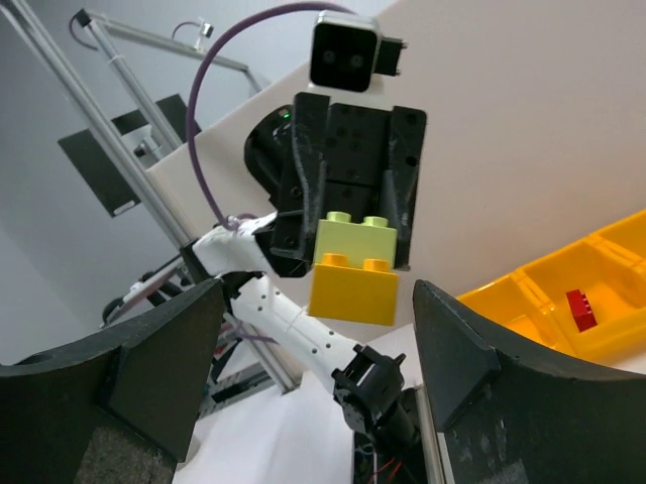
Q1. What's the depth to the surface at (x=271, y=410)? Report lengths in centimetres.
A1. 82 cm.

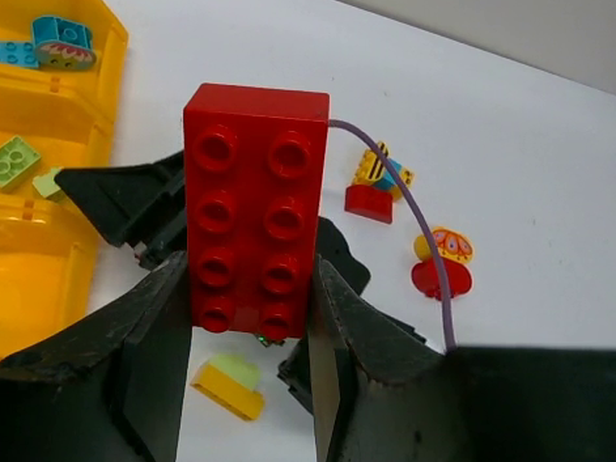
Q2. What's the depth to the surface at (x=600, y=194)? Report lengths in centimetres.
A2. 84 cm.

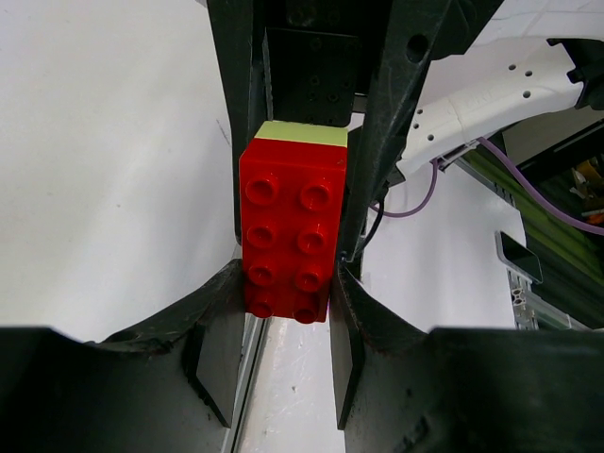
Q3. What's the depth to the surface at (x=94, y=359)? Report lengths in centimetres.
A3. 4 cm.

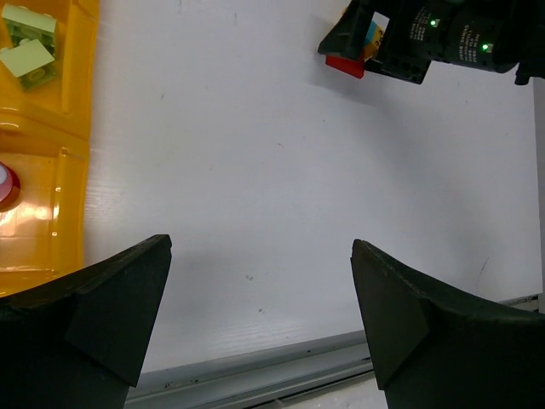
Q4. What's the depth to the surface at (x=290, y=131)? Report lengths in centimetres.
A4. 41 cm.

